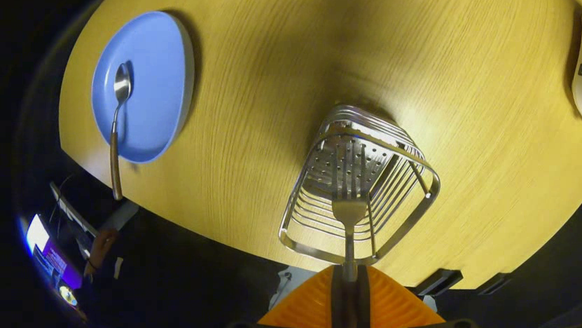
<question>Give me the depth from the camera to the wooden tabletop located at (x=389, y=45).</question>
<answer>16.3 centimeters</answer>
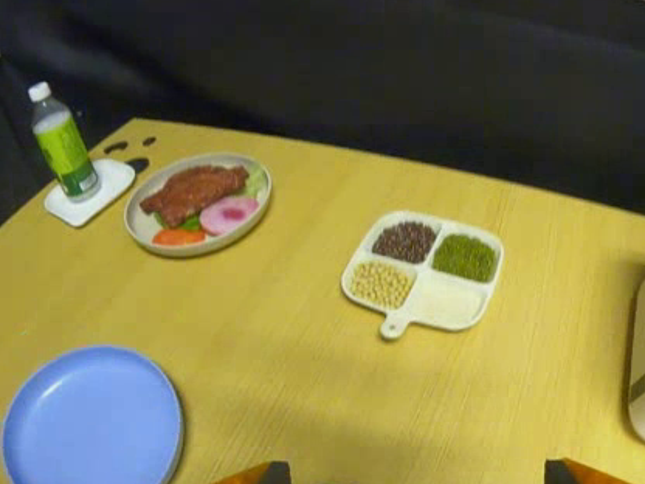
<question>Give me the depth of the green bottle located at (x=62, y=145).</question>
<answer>68.4 centimeters</answer>
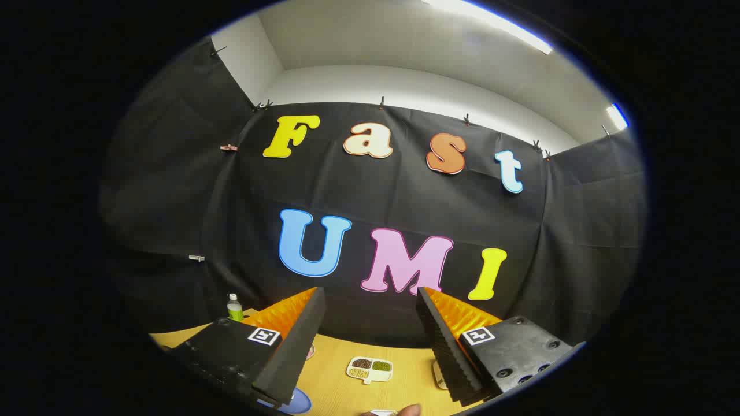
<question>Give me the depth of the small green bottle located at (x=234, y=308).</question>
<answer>49.2 centimeters</answer>
